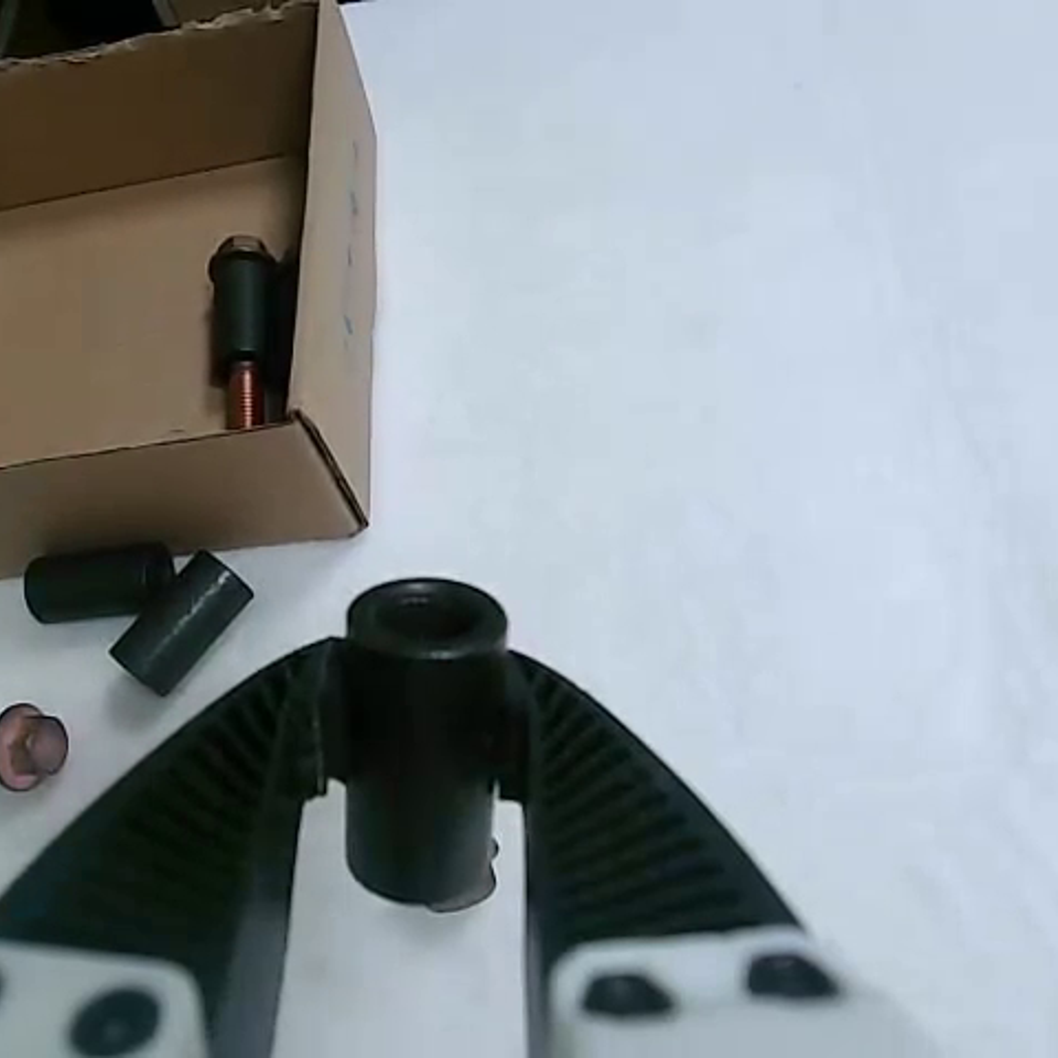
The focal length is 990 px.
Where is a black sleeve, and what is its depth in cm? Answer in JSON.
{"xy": [428, 739], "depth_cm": 12.5}
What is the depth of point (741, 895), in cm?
8.8
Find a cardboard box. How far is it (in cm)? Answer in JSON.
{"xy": [62, 519], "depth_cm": 25.0}
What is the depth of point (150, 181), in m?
0.344
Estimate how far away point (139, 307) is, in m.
0.316
